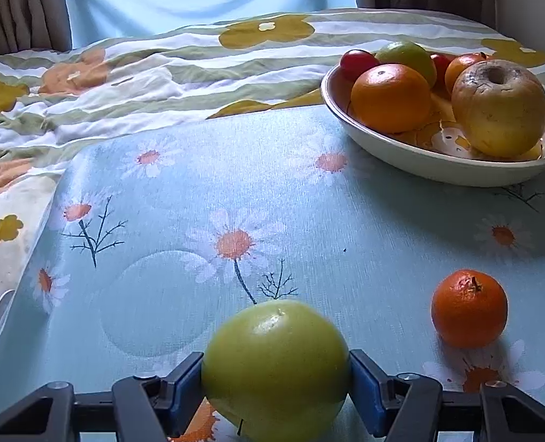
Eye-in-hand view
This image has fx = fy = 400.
The spot at [535, 47] sits 107.9 cm from the camera.
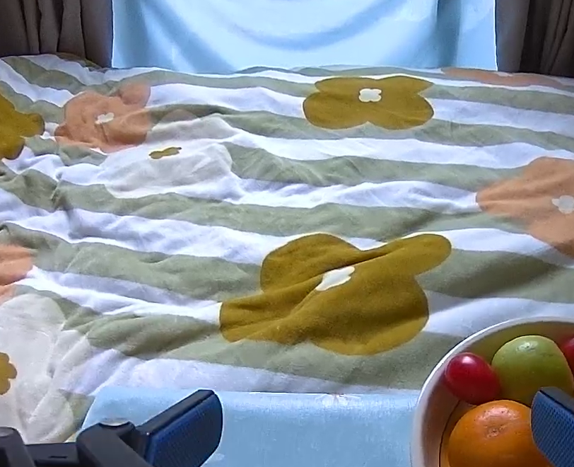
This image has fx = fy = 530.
The spot at [517, 116] sits 100.4 cm from the camera.
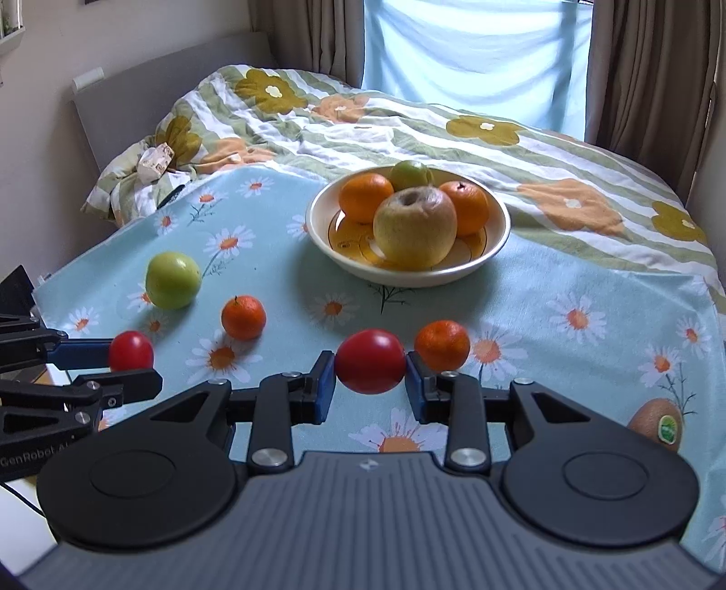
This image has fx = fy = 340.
The spot at [280, 243] sits 35.6 cm from the camera.
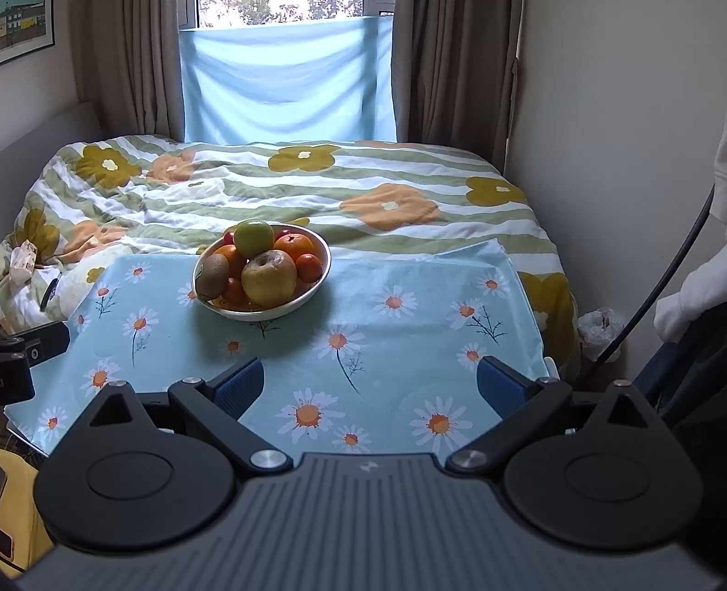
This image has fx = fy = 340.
The spot at [314, 318] sits 44.0 cm from the camera.
